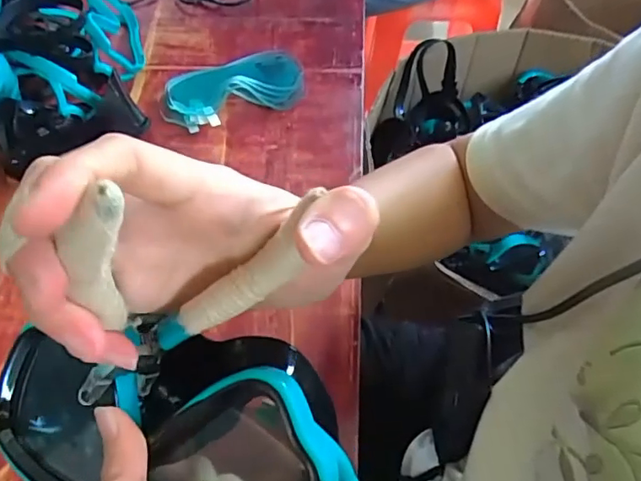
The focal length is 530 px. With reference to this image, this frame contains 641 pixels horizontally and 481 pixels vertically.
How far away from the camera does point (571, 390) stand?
0.288 metres

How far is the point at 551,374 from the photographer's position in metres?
0.310

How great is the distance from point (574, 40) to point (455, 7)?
384 millimetres

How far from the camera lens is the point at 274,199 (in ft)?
0.631

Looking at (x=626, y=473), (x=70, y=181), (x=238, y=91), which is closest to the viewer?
(x=70, y=181)

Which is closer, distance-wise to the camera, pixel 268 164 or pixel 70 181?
pixel 70 181

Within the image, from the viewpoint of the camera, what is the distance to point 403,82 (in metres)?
0.857

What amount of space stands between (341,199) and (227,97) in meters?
0.472

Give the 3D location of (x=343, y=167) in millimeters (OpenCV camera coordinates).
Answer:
(21, -75, 534)

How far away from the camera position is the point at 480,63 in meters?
0.941

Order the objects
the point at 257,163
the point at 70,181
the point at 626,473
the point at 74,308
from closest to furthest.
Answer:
the point at 70,181, the point at 74,308, the point at 626,473, the point at 257,163

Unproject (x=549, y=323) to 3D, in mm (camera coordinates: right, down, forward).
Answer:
(137, 49, 342)

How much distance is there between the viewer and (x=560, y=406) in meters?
0.296

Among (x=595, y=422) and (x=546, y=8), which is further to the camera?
(x=546, y=8)

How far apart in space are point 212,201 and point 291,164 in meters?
0.370

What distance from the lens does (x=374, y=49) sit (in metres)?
1.441

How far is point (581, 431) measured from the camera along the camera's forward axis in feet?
0.903

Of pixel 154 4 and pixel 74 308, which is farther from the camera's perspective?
pixel 154 4

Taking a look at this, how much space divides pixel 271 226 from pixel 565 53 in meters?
0.922

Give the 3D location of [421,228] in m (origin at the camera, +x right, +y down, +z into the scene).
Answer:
(0.064, -0.009, 0.357)

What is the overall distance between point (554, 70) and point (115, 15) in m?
0.737

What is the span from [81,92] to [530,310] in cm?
43.9

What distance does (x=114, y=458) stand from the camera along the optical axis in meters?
0.199
